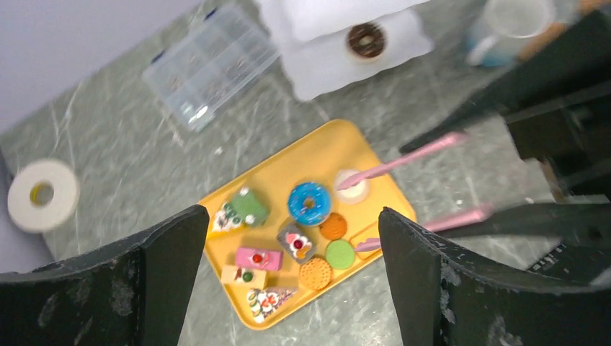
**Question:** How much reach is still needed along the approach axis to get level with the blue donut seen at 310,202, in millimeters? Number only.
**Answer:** 192

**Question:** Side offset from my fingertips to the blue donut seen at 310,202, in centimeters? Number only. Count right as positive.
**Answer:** +1.3

